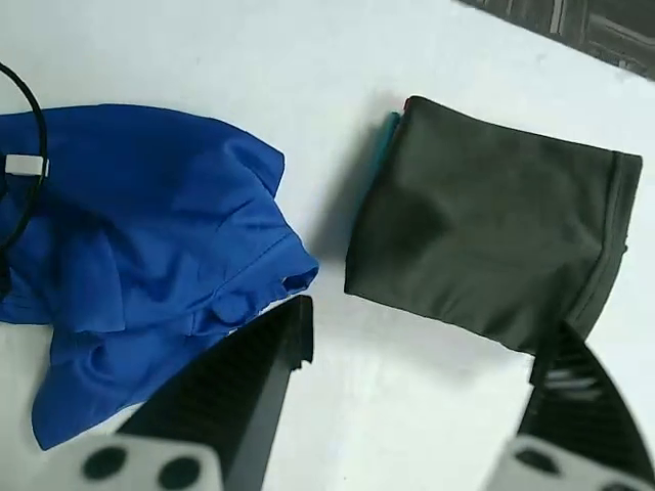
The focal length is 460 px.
Question: Tell me if the folded dark shirt at pixel <482, 236> is nearer to the camera than 200 millimetres.
A. Yes
B. No
Answer: B

Question: Tell me if the blue shirt at pixel <143, 236> is nearer to the camera than 470 millimetres.
A. Yes
B. No
Answer: A

Question: Tell me if the surface at <132, 264> is nearer to the camera than 100 millimetres.
A. No
B. Yes
Answer: A

Question: Tell me if the surface at <300, 191> is nearer to the camera than 500 millimetres.
A. No
B. Yes
Answer: B

Question: Tell me if the surface at <163, 271> is nearer to the camera than 200 millimetres.
A. No
B. Yes
Answer: A

Question: Tell me if the surface at <272, 135> is nearer to the camera than 670 millimetres.
A. Yes
B. No
Answer: A

Question: How far into the scene is the surface at <461, 221>, counting from the camera?
A. 290 millimetres
B. 81 millimetres
C. 548 millimetres
D. 153 millimetres
Answer: A

Question: Tell me how far into the scene the surface at <60, 178> sits, measured from the camera.
A. 294 millimetres
B. 1437 millimetres
C. 500 millimetres
D. 847 millimetres
Answer: A

